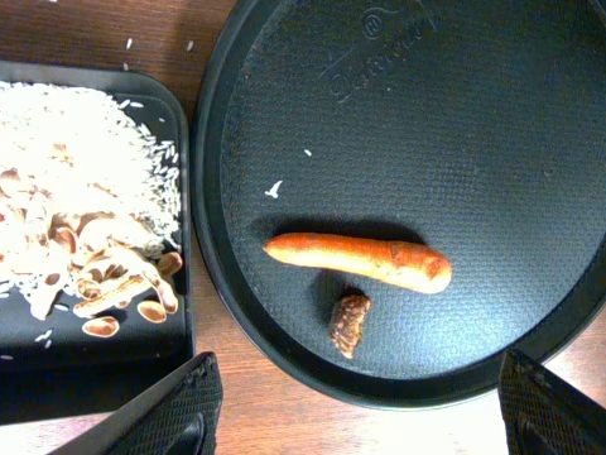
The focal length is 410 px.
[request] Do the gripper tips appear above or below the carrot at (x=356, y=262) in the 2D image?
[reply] In the 2D image, the gripper tips are below the carrot at (x=356, y=262).
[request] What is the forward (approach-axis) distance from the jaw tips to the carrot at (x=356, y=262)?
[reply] The carrot at (x=356, y=262): 6.3 inches.
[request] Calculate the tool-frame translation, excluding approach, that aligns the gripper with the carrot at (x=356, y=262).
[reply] It's 0.1 inches left and 2.6 inches down.
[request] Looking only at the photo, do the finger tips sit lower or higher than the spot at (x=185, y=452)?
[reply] In the photo, the finger tips appear higher than the spot at (x=185, y=452).
